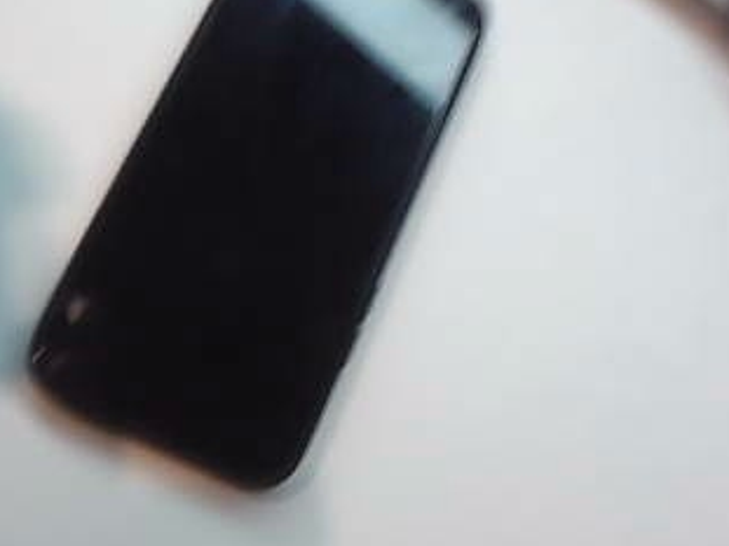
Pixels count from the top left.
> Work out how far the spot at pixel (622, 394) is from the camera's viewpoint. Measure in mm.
approx. 309 millimeters
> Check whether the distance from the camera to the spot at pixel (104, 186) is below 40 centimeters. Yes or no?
yes
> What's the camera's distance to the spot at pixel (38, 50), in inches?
approx. 12.6 inches
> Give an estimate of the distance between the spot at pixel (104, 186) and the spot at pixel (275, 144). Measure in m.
approx. 0.053 meters
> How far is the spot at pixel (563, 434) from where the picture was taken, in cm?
approx. 30.4 centimeters
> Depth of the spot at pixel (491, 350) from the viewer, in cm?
approx. 30.8 centimeters
